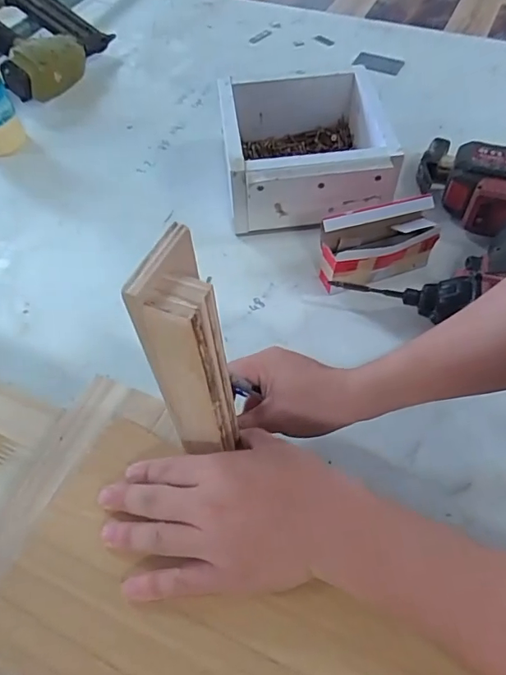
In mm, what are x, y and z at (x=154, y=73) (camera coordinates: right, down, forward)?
(-162, -437, 835)

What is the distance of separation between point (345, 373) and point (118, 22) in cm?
87.6

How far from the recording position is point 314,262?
594 millimetres

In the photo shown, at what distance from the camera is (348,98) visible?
68.0 cm

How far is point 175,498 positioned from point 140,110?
667 mm

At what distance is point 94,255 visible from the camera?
612 millimetres

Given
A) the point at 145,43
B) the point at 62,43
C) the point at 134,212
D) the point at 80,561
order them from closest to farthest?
the point at 80,561 → the point at 134,212 → the point at 62,43 → the point at 145,43

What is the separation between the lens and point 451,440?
471 millimetres

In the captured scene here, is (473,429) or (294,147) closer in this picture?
(473,429)

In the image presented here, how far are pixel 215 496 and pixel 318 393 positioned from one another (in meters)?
0.132

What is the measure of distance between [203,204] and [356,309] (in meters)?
0.253

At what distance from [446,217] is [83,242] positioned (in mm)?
455

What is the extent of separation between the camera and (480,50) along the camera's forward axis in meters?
0.843

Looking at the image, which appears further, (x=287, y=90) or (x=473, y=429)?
(x=287, y=90)

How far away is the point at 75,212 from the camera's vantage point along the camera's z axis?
64.8 centimetres

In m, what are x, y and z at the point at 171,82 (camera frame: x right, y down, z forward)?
(-0.134, -0.418, 0.828)

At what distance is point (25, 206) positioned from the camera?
651 millimetres

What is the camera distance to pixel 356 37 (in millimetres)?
905

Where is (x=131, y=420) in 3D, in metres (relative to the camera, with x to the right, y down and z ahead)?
(-0.091, 0.062, 0.378)

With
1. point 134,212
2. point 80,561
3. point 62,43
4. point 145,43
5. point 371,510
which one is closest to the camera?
point 371,510

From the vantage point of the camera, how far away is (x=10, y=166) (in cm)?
71.2

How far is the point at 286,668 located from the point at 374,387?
0.197 meters

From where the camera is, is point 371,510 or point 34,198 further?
point 34,198
